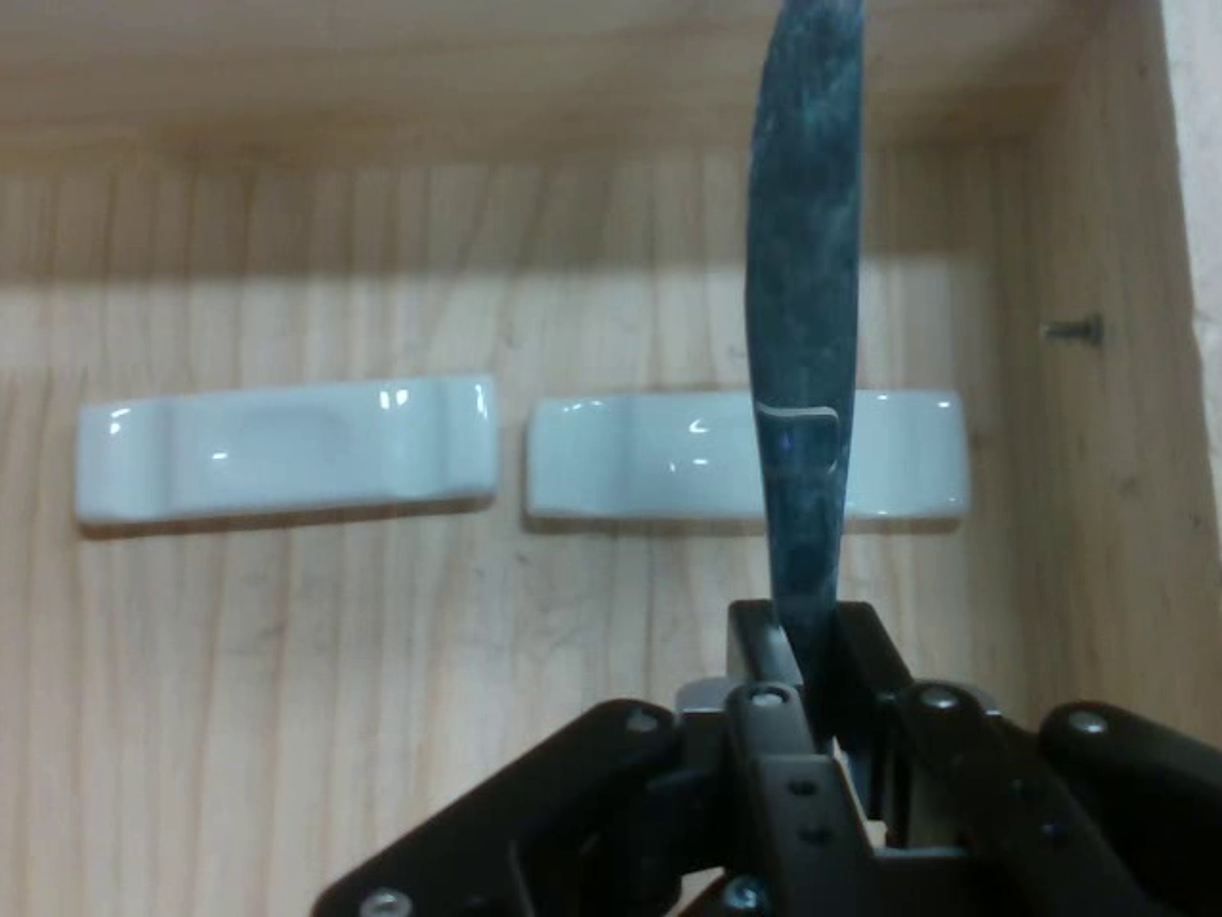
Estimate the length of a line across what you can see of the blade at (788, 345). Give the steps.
Real span ≈ 1.5 cm
Endpoints: (749, 344), (855, 347)
Span in pixels = √((855 - 749)² + (347 - 344)²) = 106 px
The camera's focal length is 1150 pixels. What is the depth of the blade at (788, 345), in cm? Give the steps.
Distance from the camera = focal length · real span / span in pixels = 1150 · 1.5 / 106 = 16.3 cm
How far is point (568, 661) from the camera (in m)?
0.301
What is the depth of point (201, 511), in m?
0.309
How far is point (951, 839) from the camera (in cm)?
11.5
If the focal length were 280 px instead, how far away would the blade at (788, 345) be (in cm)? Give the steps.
Distance from the camera = focal length · real span / span in pixels = 280 · 1.5 / 106 = 4.0 cm
